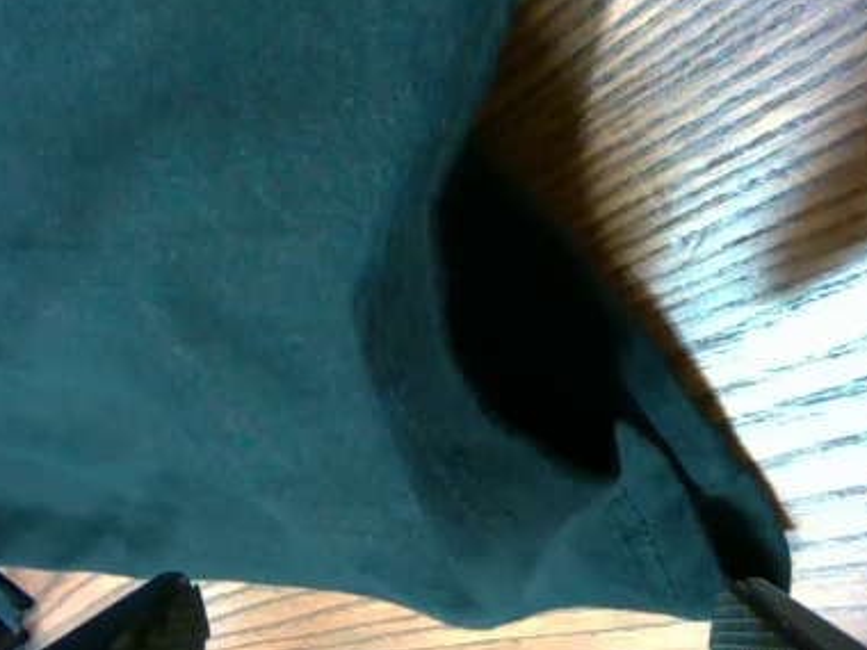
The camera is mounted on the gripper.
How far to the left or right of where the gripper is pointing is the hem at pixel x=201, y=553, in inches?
3.3 inches left.
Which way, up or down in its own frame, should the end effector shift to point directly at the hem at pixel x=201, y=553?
Down.
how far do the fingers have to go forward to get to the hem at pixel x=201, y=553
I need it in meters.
Roughly 0.120 meters.
